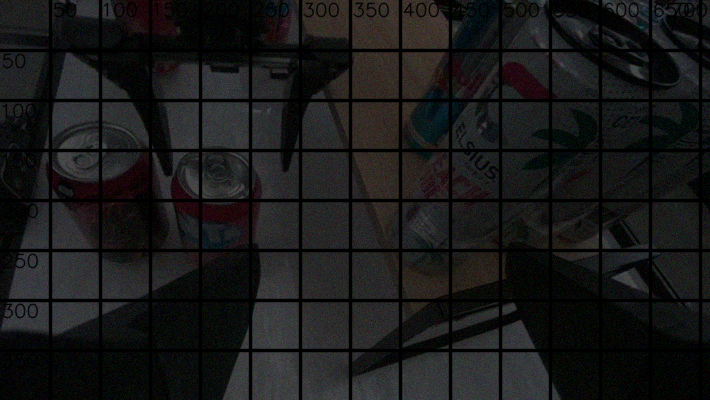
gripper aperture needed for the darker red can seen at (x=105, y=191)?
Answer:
6.6 centimeters
